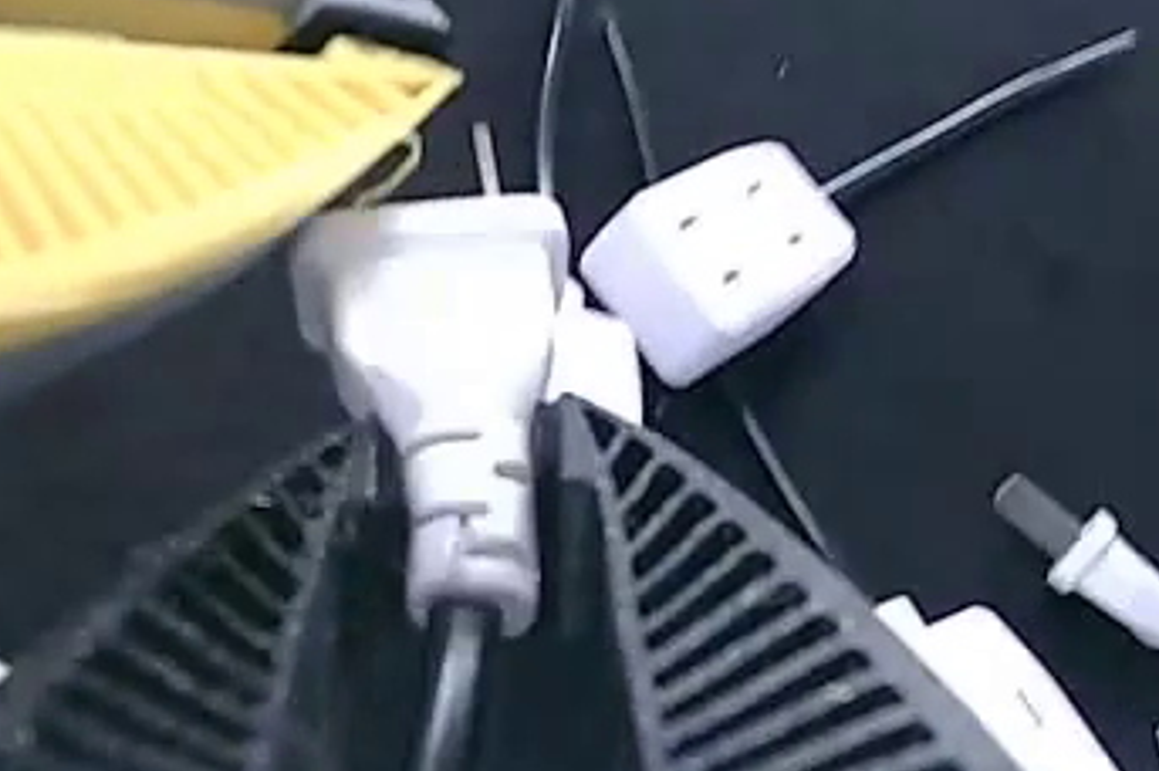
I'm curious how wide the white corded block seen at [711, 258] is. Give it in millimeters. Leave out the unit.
33
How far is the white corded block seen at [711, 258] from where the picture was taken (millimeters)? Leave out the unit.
263
